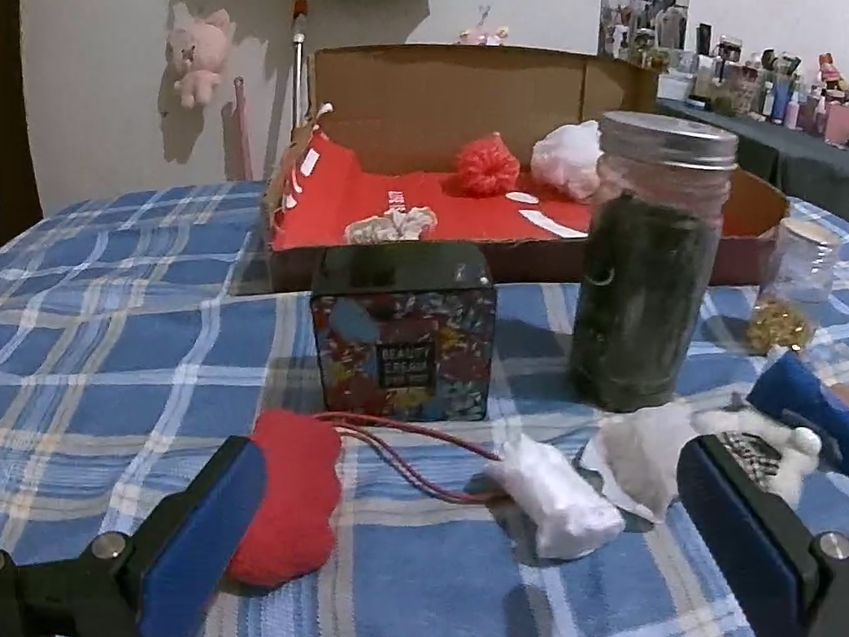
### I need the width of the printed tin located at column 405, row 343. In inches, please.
2.7 inches

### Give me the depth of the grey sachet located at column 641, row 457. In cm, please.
17.6 centimetres

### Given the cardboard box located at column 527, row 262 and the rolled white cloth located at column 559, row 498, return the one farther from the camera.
the cardboard box

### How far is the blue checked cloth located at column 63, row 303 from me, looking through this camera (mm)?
261 millimetres

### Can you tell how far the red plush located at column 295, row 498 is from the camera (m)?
0.138 metres

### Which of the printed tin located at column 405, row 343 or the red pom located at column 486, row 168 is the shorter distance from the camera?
the printed tin

